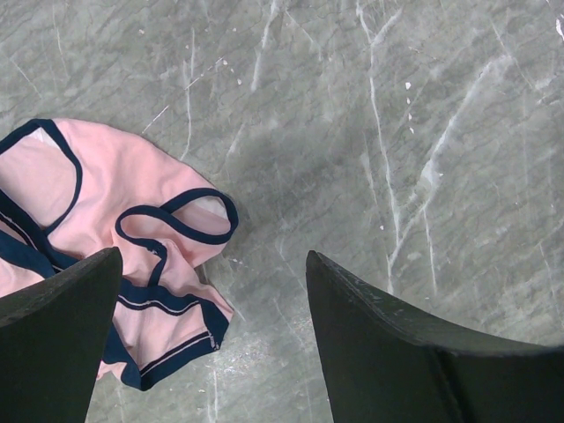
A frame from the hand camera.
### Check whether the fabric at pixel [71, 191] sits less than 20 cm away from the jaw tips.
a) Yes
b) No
a) Yes

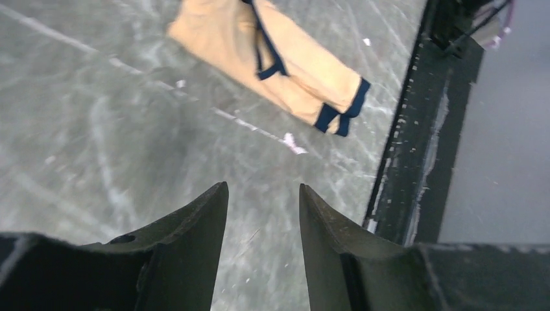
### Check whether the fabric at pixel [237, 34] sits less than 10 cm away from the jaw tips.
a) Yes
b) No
b) No

